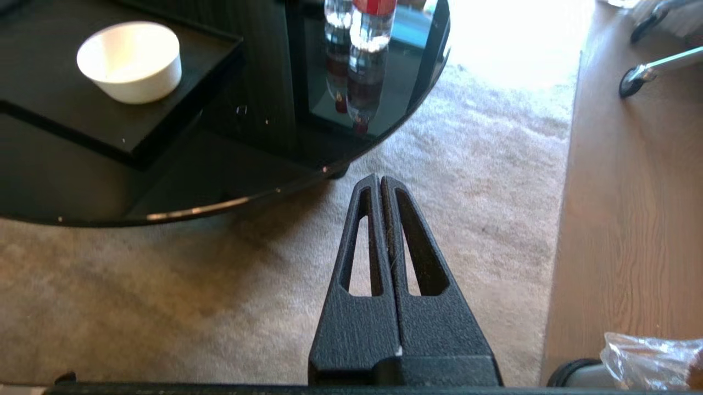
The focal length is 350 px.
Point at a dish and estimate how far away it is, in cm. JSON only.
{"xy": [129, 60], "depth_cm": 48.1}
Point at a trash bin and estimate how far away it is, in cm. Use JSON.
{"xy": [582, 374], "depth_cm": 67.1}
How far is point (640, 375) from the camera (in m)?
0.462
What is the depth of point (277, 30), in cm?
56.5
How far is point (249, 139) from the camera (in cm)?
43.7
